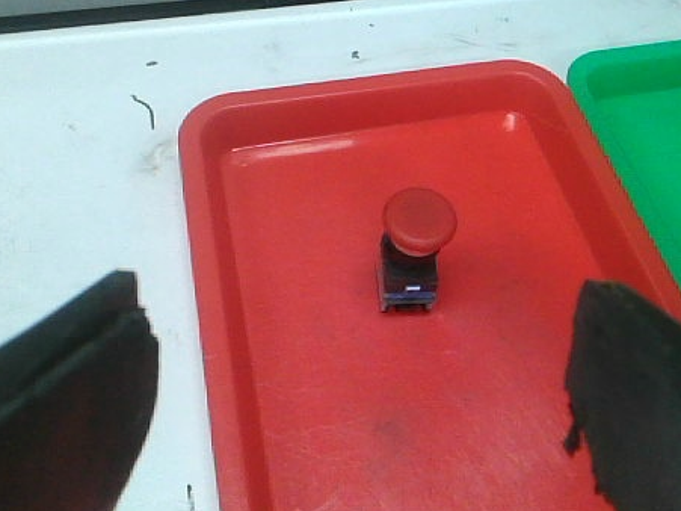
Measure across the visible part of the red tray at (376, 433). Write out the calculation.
Actual size ≈ 25.9 cm
Edges: (204, 347), (679, 293)
Apparent size = √((679 - 204)² + (347 - 293)²) = 478 px
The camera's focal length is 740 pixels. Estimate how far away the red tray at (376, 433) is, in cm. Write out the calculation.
Depth = focal length · actual size / apparent size = 740 · 25.9 / 478 = 40.1 cm
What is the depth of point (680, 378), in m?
0.083
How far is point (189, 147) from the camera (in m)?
0.451
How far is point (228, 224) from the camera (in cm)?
45.0
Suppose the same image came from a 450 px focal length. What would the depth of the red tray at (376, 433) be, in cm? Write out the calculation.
Depth = focal length · actual size / apparent size = 450 · 25.9 / 478 = 24.4 cm
